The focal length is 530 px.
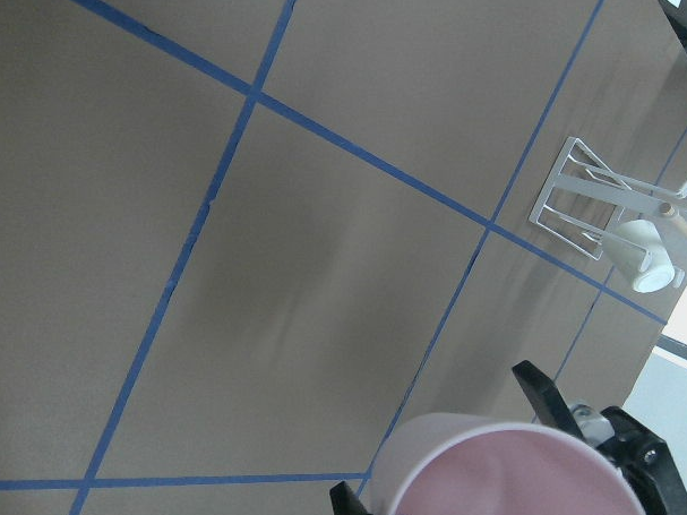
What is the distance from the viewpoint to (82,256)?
42.1 centimetres

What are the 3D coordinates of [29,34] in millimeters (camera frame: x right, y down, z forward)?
(-210, -150, 352)

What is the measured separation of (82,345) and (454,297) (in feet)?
1.539

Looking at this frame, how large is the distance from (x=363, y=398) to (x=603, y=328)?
2.002ft

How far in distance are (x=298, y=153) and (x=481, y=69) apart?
0.253 meters

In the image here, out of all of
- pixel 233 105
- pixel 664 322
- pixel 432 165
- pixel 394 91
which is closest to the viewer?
pixel 233 105

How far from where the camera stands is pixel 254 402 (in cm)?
57.9

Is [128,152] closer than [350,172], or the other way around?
[128,152]

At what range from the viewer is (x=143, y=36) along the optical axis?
393mm

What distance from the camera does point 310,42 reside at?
18.60 inches

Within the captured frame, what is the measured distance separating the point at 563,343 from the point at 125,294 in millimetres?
791

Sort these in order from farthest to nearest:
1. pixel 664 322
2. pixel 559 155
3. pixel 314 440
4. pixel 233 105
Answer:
pixel 664 322 → pixel 559 155 → pixel 314 440 → pixel 233 105

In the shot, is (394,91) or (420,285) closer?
(394,91)

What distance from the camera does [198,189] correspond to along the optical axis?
45.9 centimetres

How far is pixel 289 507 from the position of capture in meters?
0.676

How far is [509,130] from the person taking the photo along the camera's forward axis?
2.203 ft

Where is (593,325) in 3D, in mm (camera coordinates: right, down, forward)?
(482, 131, 1014)

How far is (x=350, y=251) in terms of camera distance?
0.586m

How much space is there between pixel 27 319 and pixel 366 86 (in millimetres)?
365

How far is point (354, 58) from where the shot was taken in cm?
50.4

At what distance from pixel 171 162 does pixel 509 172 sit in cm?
45.0

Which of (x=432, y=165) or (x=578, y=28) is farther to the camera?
(x=578, y=28)

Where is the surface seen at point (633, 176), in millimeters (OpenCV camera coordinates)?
(494, -139, 901)
